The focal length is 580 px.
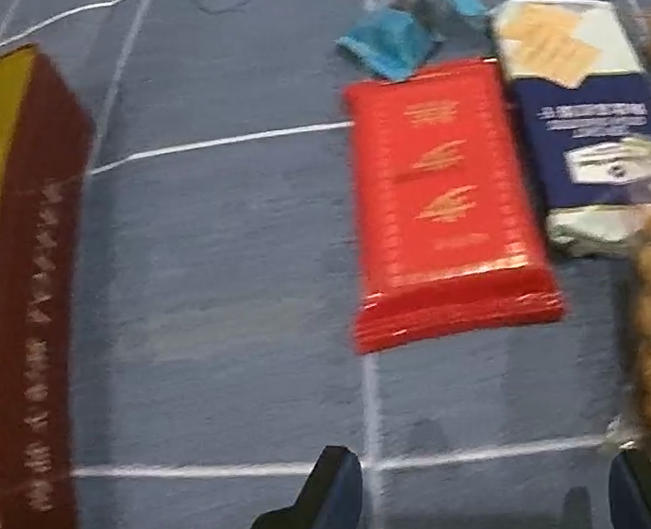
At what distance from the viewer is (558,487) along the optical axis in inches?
5.67

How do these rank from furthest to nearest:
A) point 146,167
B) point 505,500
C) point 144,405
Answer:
point 146,167
point 144,405
point 505,500

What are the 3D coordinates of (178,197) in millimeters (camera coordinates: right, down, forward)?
(-58, -26, 221)

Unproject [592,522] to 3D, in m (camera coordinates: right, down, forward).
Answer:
(0.071, 0.072, 0.137)

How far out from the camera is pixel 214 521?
0.534 feet

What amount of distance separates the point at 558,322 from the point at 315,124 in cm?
11.9

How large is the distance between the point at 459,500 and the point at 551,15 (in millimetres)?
185

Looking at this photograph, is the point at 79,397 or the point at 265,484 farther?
the point at 79,397

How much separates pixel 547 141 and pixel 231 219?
11.3 centimetres

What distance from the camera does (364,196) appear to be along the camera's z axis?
0.190 m

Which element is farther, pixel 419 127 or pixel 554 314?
pixel 419 127

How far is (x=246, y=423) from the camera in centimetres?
17.5

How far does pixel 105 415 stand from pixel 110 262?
0.192ft

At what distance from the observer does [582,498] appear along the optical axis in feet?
0.462

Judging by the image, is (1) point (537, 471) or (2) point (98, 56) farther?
(2) point (98, 56)

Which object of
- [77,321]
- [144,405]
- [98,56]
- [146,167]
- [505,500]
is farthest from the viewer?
[98,56]

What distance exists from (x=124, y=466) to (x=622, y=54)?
232mm

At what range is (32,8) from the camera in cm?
33.0

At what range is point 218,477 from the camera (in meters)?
0.169

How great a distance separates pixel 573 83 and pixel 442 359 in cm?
11.0

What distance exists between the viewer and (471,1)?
212mm

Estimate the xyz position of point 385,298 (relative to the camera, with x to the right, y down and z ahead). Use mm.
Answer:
(18, 10, 171)

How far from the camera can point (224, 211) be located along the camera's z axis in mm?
213
